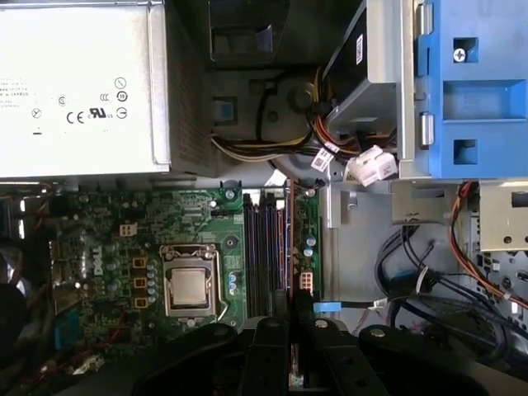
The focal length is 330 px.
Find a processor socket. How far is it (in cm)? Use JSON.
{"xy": [191, 266], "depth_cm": 29.2}
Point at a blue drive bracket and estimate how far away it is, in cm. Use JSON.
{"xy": [472, 59], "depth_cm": 14.0}
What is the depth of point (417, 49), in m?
0.146
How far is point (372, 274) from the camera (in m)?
0.316
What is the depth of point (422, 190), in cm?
25.2
